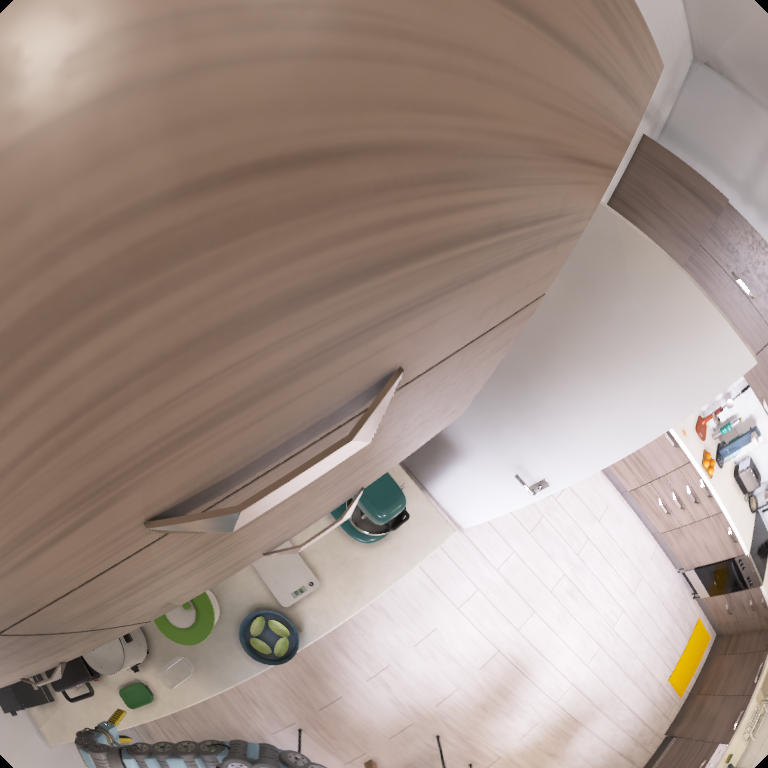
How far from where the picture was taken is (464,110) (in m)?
0.094

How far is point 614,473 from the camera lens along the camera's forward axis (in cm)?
224.1

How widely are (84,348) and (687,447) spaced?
2.769 metres

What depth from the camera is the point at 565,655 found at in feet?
4.959

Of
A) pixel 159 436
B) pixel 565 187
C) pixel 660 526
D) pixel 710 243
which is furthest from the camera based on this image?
pixel 660 526

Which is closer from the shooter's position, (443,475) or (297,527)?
(297,527)

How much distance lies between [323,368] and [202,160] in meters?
0.131

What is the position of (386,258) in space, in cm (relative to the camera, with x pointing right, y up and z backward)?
(0.1, 5.9, -14.2)

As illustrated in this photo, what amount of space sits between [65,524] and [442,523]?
1.244 m

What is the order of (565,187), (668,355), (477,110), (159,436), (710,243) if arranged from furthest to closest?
1. (710,243)
2. (668,355)
3. (565,187)
4. (159,436)
5. (477,110)

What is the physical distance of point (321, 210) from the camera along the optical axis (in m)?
0.098

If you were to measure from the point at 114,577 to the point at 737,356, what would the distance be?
1.081 metres

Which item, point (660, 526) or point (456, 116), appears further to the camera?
point (660, 526)

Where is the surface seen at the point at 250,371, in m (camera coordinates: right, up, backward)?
(-0.061, 0.006, -0.138)

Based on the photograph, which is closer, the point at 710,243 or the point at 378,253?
the point at 378,253

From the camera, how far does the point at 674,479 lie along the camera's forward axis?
67.73 inches

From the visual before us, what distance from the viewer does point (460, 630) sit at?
1632 millimetres

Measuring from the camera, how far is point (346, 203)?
0.337 feet

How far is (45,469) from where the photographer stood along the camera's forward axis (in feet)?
0.252

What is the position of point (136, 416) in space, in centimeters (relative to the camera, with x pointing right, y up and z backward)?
(-10.1, -1.3, -10.4)

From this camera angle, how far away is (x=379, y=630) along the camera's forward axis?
5.231 ft

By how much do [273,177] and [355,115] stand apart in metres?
0.032

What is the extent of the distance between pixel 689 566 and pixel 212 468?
3.772 meters
